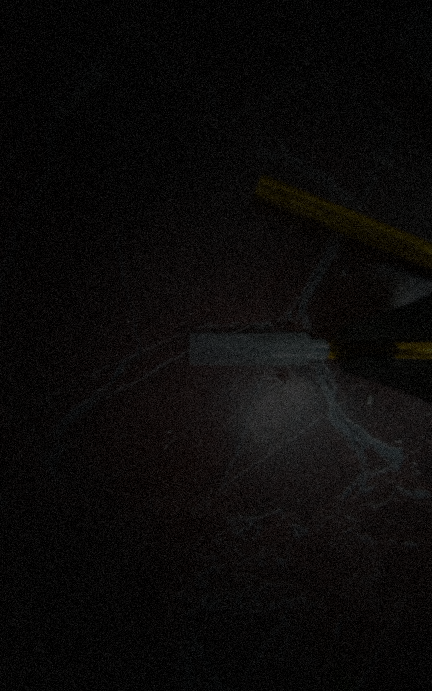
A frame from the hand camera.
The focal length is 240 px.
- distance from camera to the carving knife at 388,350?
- 93 millimetres
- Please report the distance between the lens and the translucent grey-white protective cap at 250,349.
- 93 millimetres
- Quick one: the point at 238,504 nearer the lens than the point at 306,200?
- no
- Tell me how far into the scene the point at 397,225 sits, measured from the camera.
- 93 millimetres
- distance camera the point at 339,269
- 94 millimetres
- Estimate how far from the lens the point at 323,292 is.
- 95 millimetres
